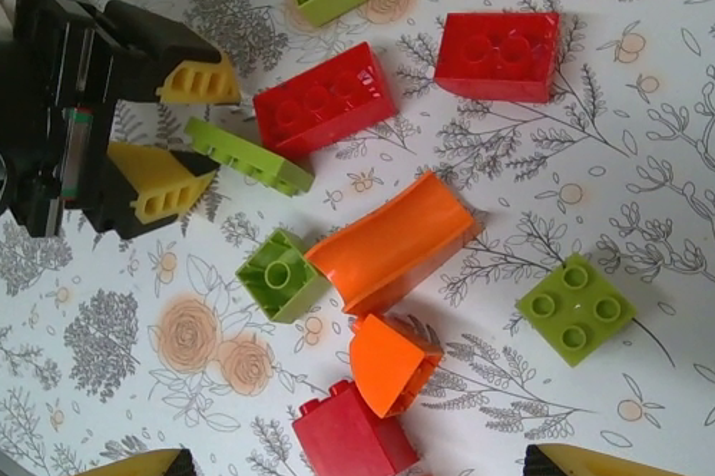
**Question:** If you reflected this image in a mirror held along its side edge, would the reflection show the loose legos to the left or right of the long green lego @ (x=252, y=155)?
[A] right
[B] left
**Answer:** B

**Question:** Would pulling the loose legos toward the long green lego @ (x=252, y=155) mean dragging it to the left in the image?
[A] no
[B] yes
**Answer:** B

